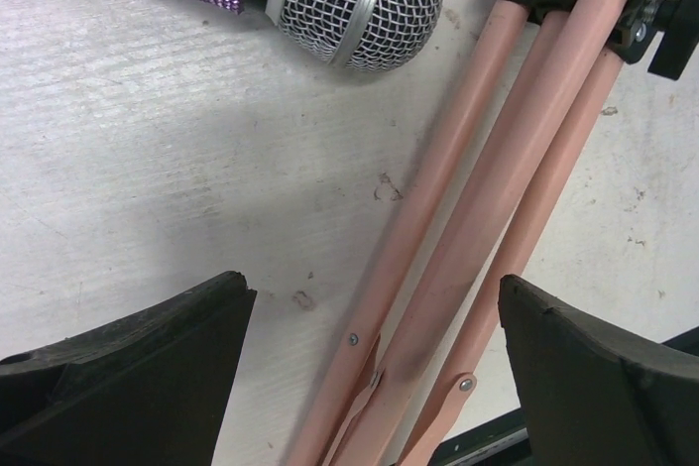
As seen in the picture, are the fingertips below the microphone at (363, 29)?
Yes.
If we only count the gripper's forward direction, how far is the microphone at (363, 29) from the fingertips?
Looks like 1.6 in.
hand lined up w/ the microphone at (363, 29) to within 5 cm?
No
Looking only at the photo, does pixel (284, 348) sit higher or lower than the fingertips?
Pixel (284, 348) is lower in the photo.
